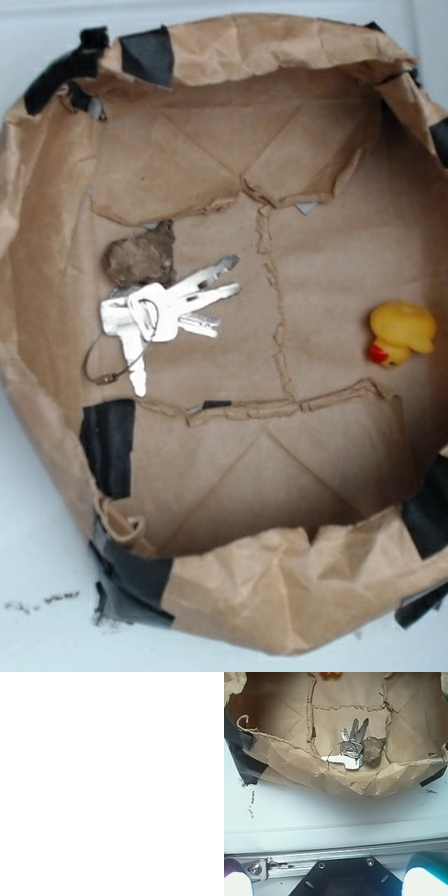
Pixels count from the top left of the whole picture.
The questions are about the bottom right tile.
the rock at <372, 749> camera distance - 0.27 m
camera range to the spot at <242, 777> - 0.26 m
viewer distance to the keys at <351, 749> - 0.29 m
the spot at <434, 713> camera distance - 0.29 m
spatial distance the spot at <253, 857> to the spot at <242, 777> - 0.11 m
